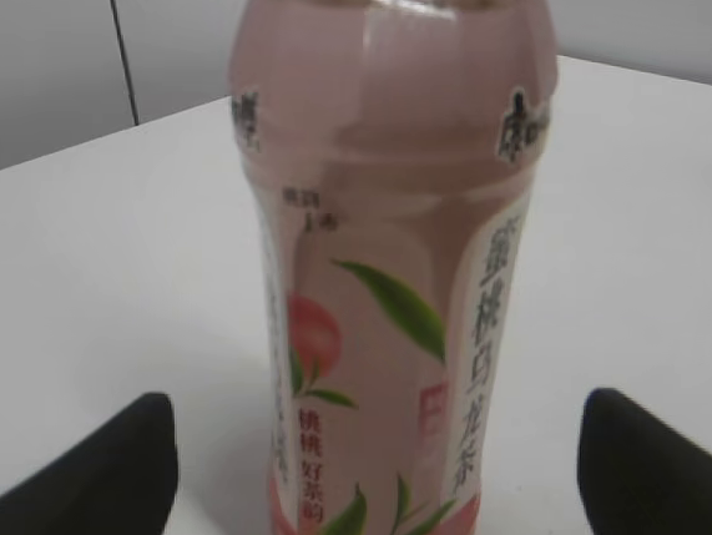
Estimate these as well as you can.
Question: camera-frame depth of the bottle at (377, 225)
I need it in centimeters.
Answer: Approx. 11.1 centimeters.

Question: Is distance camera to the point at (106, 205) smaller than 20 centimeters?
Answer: No.

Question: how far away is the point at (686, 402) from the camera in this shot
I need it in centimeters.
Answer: Approx. 25.6 centimeters.

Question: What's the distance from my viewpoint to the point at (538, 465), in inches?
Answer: Approx. 9.0 inches.

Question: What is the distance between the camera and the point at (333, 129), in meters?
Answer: Approx. 0.106 meters.

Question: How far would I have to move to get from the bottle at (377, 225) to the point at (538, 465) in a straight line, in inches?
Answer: Approx. 6.2 inches.

